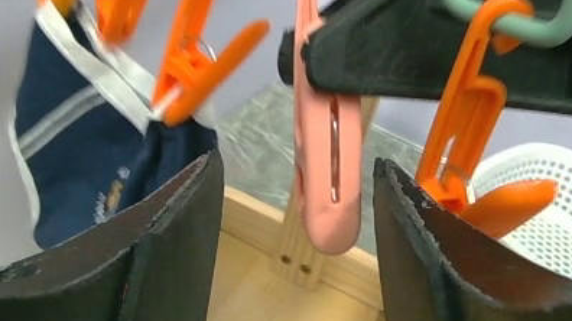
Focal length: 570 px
Question: how much left or right till im lined up with the pink clip
In inches, please.
Answer: 0.3 inches to the right

